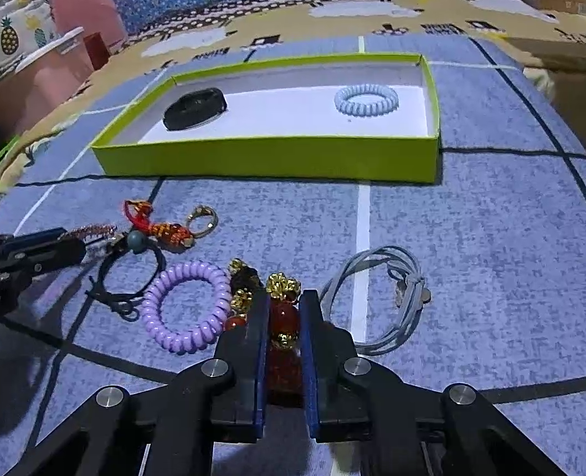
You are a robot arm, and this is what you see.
Measured from the camera, the surface at <420, 128> is 0.239 m away.
The difference in camera distance, the surface at <301, 31> minus the surface at <215, 268>, is 0.548 m.
The picture puts the surface at <523, 203> at a depth of 0.172 m.
In this photo, of the surface at <170, 264> and the surface at <1, 196>, the one closer to the camera is the surface at <170, 264>.
